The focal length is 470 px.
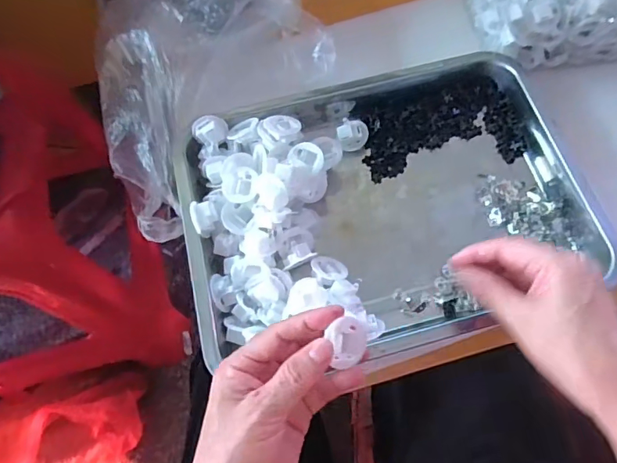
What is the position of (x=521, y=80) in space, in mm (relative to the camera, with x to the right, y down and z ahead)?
(224, -159, 478)

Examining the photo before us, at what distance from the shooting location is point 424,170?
0.48m

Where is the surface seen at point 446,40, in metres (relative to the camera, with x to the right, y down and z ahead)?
(0.165, -0.228, 0.548)

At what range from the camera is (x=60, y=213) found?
4.146 ft

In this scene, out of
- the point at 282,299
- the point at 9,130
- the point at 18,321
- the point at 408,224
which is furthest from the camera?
the point at 18,321

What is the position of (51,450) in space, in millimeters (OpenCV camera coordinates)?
(-514, 439, 958)

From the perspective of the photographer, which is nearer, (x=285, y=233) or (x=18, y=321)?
(x=285, y=233)

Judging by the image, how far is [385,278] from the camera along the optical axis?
0.44 meters

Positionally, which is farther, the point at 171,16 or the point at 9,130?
the point at 9,130

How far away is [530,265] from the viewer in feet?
1.00

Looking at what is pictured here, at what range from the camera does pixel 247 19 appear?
1.697 ft

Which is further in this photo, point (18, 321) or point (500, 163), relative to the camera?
point (18, 321)

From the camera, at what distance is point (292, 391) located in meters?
0.28

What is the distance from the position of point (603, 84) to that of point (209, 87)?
434 mm

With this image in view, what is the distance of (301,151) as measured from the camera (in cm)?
44.3

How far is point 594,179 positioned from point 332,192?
0.890 feet

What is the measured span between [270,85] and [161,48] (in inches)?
4.66

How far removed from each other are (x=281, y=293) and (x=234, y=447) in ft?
0.52

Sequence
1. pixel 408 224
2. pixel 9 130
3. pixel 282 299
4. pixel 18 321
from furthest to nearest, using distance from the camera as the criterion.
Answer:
pixel 18 321
pixel 9 130
pixel 408 224
pixel 282 299

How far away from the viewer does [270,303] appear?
41.1cm

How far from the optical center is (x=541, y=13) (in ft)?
1.49

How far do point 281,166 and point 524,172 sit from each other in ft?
0.82
